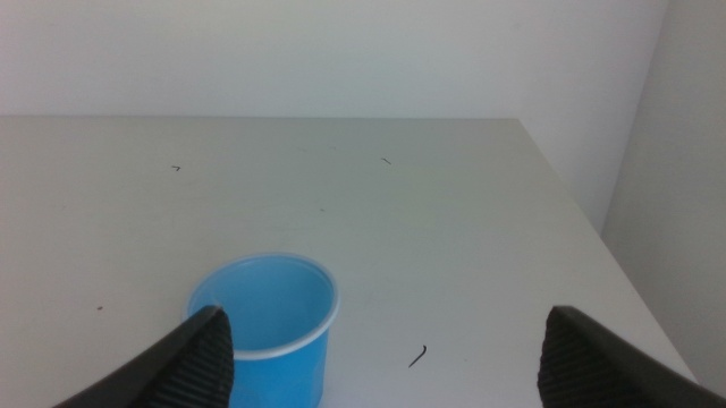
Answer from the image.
(1) What's the remaining forward stroke to the cup at (270, 312)? Roughly is fine.
Solution: 0.14 m
(2) Would a move to the left bring the gripper in line with the cup at (270, 312)?
Solution: yes
